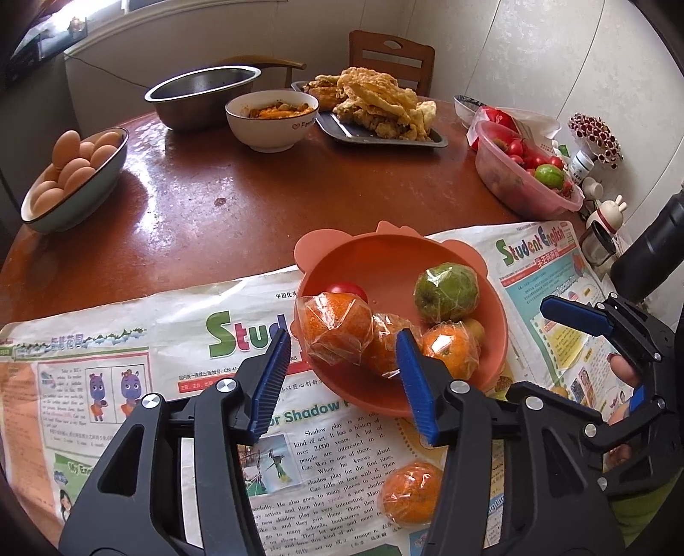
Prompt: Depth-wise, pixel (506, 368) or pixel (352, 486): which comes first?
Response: pixel (352, 486)

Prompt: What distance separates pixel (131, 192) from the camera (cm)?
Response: 22.6 cm

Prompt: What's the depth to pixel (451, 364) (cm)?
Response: 13.8 cm

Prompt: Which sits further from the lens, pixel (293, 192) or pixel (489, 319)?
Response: pixel (293, 192)

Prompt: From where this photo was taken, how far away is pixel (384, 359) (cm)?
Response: 14.1 cm

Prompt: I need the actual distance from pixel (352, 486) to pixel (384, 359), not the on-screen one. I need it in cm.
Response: 8.5 cm

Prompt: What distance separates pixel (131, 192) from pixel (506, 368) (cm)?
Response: 42.6 cm

